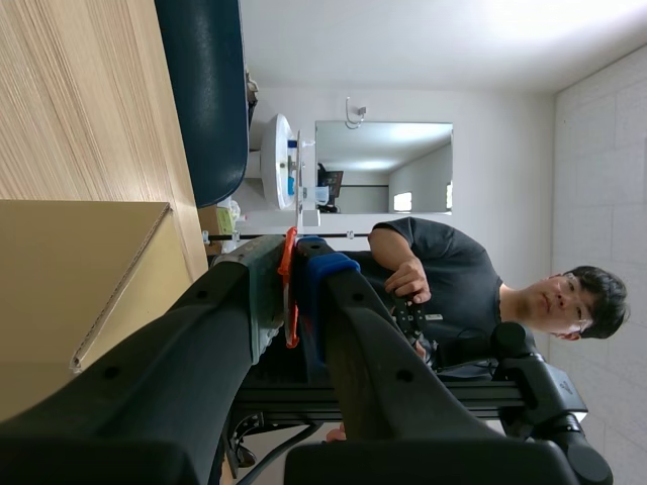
Q1. What is the direct line distance between the point at <328, 72> and the point at <606, 258>, in meters?
A1. 1.98 m

Q2. Does the point at <562, 324> fall at a range of less than 1.7 m from the camera? Write 1 for yes and 0 for no.
A2. 1

Q3. If you measured from the camera, would the point at <122, 281> or the point at <606, 258> be closer?
A3. The point at <122, 281>

Q4. The point at <598, 101> is how far from the camera, in meters?
A4. 2.29 m

Q5. what is distance of the point at <208, 130> to the camera
Use meters.
A5. 0.56 m

